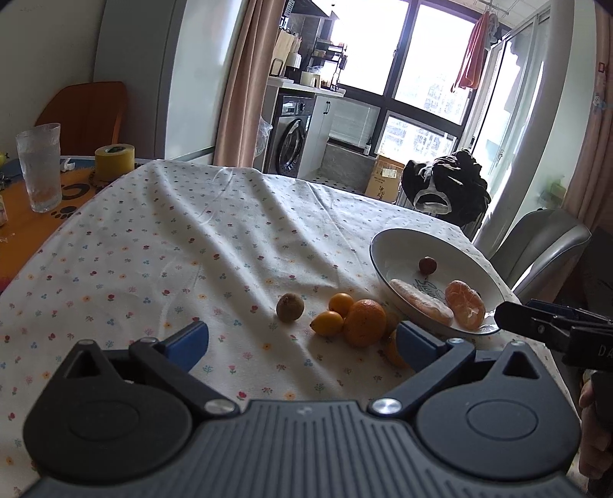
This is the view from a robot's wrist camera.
- If the brown kiwi-like fruit at (290, 307) were shoved straight away from the yellow tape roll, which way would it slide in the camera's view, right or left?
= right
- Which way in the image should the yellow tape roll be dragged so it ends up nearer the brown kiwi-like fruit at (290, 307), right or left?
= right
- In a depth visualization where nearer surfaces are drawn brighter, which would appear darker, the brown kiwi-like fruit at (290, 307) or the yellow tape roll?
= the yellow tape roll
- If the brown kiwi-like fruit at (290, 307) is ranked as more distant from the camera than the yellow tape roll, is that ranking correct or wrong?
= wrong
